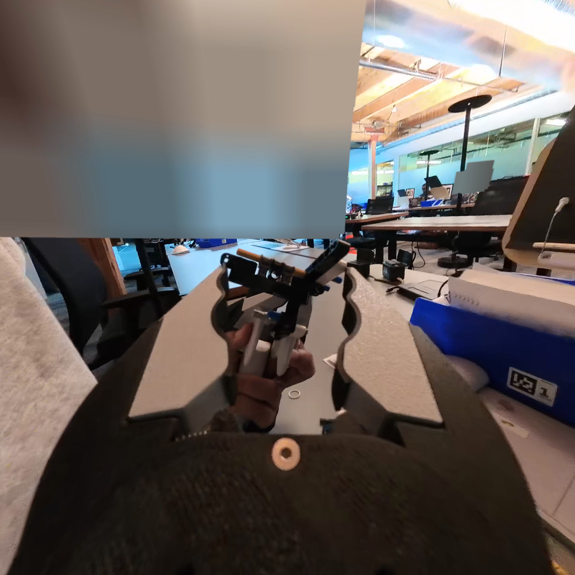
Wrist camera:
1. distance the tan axle at <249, 253> and the surface at <574, 482>
32.8 centimeters.
2. Which of the tan axle at <249, 253> or the surface at <200, 349> is the shorter distance from the camera?
The surface at <200, 349>.
3. Need to know if the surface at <45, 394> is further from the camera than the surface at <574, 482>. Answer yes or no.
No.
4. Is the surface at <250, 382> nearer to the camera than the surface at <150, 299>, or the other way round?
The surface at <250, 382>.
5. Can you tell me which is farther away, the surface at <305, 275> or the surface at <460, 300>?
The surface at <460, 300>.
